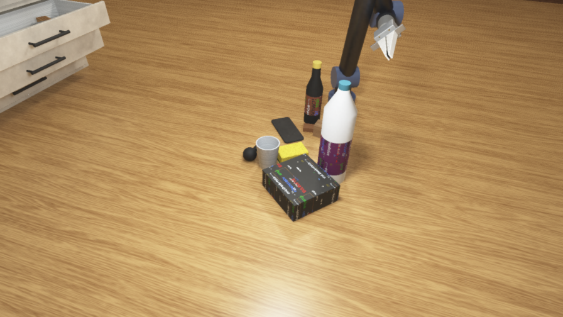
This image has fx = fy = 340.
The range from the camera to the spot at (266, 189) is 98.5 cm.
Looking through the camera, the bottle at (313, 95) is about 118.5 cm away.
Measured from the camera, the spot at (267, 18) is 223.5 cm away.
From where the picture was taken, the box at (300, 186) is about 91.6 cm away.
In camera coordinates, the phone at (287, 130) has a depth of 121.6 cm.
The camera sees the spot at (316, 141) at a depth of 118.4 cm.
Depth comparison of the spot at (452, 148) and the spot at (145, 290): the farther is the spot at (452, 148).
